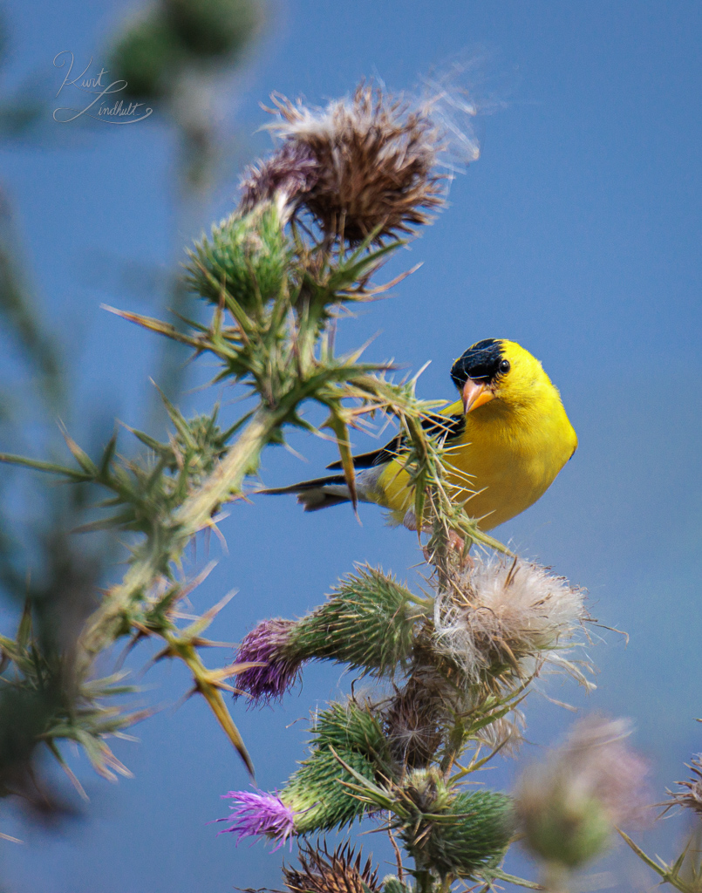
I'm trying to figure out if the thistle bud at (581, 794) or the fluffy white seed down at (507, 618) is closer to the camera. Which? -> The thistle bud
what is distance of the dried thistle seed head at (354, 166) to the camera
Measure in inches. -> 12.6 inches
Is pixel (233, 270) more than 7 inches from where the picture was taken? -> Yes
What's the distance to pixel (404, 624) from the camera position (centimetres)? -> 36.7 centimetres
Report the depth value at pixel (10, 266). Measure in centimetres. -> 30.9 centimetres
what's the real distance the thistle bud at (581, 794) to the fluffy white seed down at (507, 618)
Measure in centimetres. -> 6.6 centimetres
